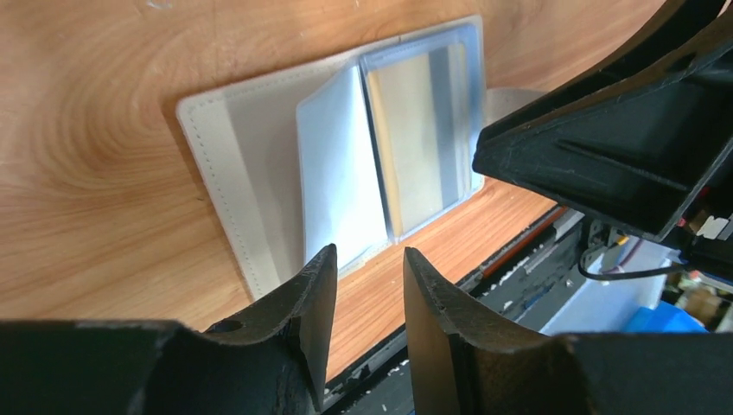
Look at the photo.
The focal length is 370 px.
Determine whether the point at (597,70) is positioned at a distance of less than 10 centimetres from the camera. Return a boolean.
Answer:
False
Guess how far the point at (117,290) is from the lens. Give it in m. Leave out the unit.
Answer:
0.13
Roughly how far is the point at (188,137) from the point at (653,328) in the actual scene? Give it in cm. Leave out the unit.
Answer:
79
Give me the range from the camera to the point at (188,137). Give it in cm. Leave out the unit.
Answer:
13
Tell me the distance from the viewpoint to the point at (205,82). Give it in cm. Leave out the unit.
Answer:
13
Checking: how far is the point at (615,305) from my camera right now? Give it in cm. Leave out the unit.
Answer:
58
